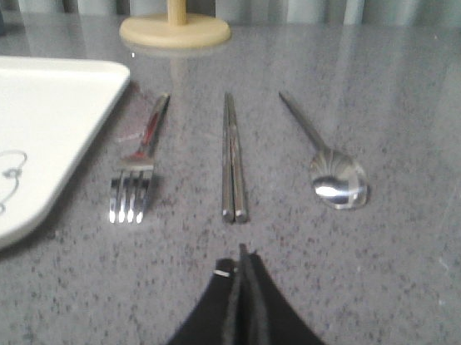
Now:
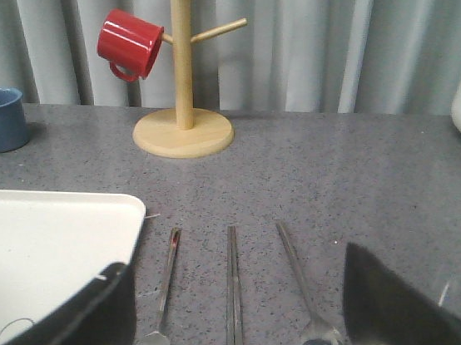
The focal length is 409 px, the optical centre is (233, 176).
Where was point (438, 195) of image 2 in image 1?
[459, 76]
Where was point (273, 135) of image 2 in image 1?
[274, 36]
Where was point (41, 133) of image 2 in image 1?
[18, 30]
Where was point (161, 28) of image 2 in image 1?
out of view
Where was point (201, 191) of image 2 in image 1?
[195, 71]
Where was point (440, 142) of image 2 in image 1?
[456, 43]
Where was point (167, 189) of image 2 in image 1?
[156, 68]
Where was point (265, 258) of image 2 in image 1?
[266, 117]
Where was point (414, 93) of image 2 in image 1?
[426, 2]
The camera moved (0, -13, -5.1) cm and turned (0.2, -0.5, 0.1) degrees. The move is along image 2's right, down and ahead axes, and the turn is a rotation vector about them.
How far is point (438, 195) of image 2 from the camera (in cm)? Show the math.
In image 1: (459, 76)
Lens distortion: small
With the camera's turn undone = (459, 76) rotated by (-0.2, 0.5, -0.1) degrees = (463, 77)
Disparity in y = 77 - 195 = -118 px
Pixels from centre = 77 - 176 = -99 px
Depth = (focal length × move down - pixels from centre × move ahead) / disparity = (409 × (-13) - (-99) × (-5.1)) / (-118) = (-5317 - 504.9) / (-118) = -5821.9 / (-118) = 49.3 cm
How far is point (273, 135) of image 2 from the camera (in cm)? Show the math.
In image 1: (274, 36)
Lens distortion: small
With the camera's turn undone = (274, 36) rotated by (-0.2, 0.5, -0.1) degrees = (277, 37)
Disparity in y = 37 - 135 = -98 px
Pixels from centre = 37 - 176 = -139 px
Depth = (focal length × move down - pixels from centre × move ahead) / disparity = (409 × (-13) - (-139) × (-5.1)) / (-98) = (-5317 - 708.9) / (-98) = -6025.9 / (-98) = 61.5 cm
